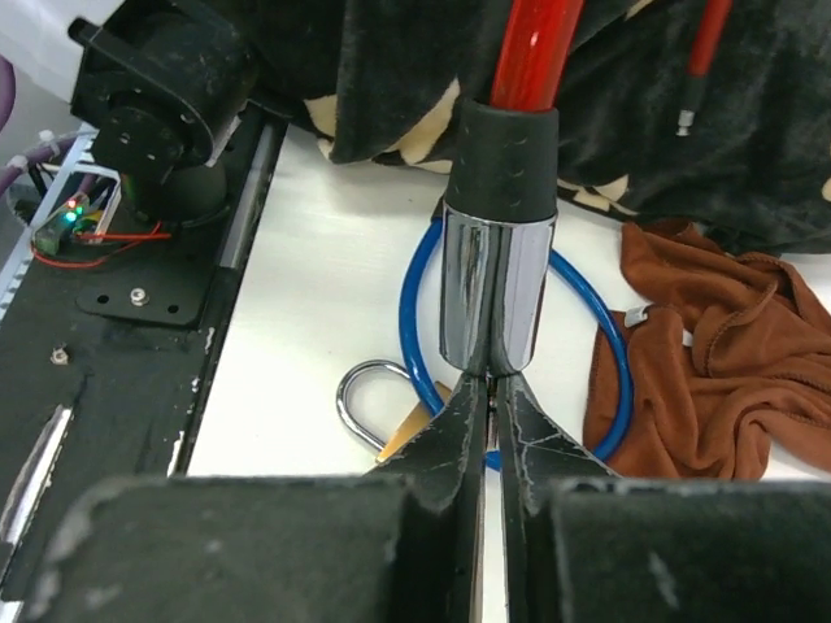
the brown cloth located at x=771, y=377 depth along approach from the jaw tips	16.4cm
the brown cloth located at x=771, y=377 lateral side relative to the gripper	right
